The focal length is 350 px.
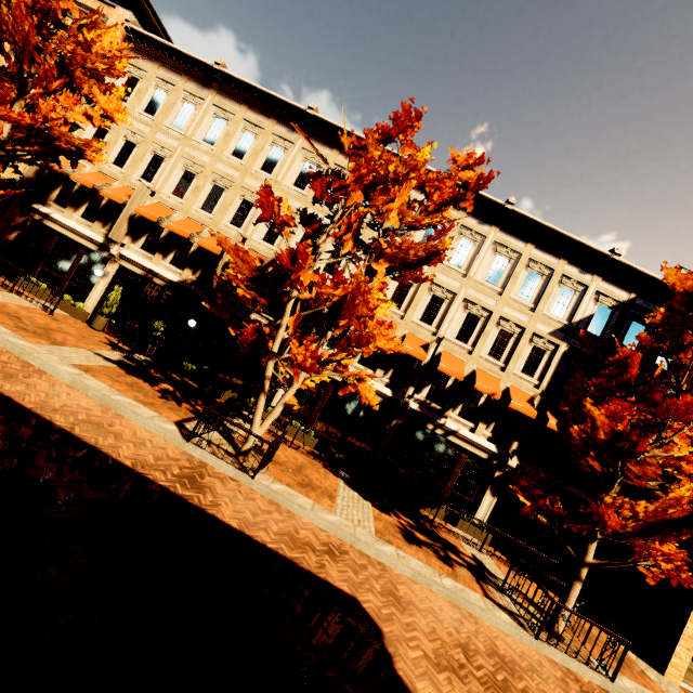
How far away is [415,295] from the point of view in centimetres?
1585

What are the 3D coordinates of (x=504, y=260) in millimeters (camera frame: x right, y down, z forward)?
(7215, -3942, 15867)

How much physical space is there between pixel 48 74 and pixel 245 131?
8179mm

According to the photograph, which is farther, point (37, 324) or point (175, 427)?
point (37, 324)

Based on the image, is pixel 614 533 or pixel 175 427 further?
pixel 614 533

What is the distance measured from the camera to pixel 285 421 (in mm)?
15516

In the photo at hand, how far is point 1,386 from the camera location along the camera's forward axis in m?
7.40

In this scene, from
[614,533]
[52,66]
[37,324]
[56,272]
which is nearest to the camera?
[52,66]

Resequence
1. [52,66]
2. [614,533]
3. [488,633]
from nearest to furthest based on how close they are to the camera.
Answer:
[488,633] < [52,66] < [614,533]

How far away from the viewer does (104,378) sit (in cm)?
1042

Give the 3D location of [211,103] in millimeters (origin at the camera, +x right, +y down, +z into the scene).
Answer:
(-6559, -11828, 16859)

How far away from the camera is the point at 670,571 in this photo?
800cm

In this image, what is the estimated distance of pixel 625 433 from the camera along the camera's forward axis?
8344mm

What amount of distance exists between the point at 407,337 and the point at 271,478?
8.43m

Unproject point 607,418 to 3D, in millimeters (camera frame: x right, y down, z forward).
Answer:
(6397, 1762, 8477)

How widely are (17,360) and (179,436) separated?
181 inches

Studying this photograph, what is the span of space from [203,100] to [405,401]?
57.2ft

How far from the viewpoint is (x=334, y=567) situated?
7188mm

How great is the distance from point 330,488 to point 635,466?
26.7ft

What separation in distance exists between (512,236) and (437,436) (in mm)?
9690

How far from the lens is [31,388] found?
7.96 m

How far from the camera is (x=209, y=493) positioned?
7508 mm
